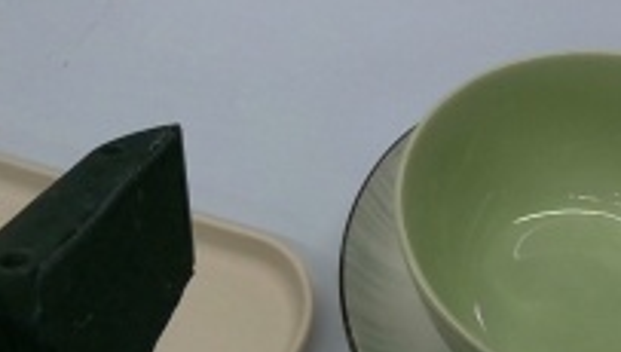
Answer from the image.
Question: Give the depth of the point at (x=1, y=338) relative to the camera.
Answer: It's 6.7 centimetres away.

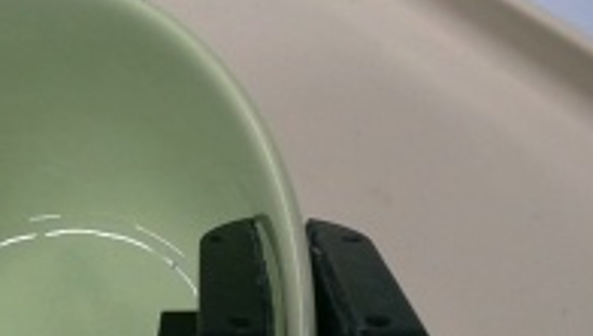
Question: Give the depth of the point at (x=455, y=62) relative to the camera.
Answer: It's 15.7 centimetres away.

